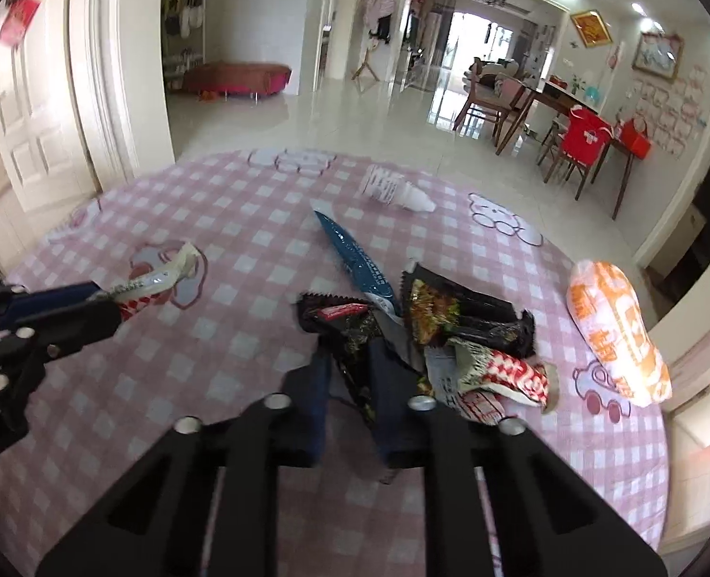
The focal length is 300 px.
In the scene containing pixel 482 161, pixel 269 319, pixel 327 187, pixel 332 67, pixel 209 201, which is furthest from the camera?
pixel 332 67

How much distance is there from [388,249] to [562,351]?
0.131 meters

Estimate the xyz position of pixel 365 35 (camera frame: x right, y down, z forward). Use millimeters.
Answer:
(152, -3295, 2803)

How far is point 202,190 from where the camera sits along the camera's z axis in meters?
0.193

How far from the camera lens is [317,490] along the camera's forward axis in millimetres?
93

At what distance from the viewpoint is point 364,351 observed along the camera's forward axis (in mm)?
113

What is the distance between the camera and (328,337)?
0.119 metres

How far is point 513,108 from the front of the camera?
207.9 centimetres

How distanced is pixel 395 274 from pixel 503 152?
9.091 ft

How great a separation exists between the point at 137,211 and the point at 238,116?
2.393m

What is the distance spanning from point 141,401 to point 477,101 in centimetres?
290.1

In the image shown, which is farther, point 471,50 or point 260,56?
point 471,50

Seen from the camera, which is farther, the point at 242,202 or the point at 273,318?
the point at 242,202

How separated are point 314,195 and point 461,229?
0.363 ft

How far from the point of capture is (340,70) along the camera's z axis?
3.045 metres

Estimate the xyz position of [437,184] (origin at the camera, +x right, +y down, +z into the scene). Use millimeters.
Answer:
(73, -90, 240)

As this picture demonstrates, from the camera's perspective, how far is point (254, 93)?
222.1 centimetres

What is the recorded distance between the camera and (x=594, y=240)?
1.623m

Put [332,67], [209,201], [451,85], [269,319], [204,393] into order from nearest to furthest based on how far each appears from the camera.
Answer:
[204,393]
[269,319]
[209,201]
[332,67]
[451,85]

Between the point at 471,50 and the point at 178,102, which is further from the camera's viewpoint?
the point at 471,50

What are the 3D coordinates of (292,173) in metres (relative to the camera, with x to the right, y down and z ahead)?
(-0.050, -0.091, 0.219)

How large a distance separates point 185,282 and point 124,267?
0.048 meters

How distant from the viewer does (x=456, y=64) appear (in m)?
3.668
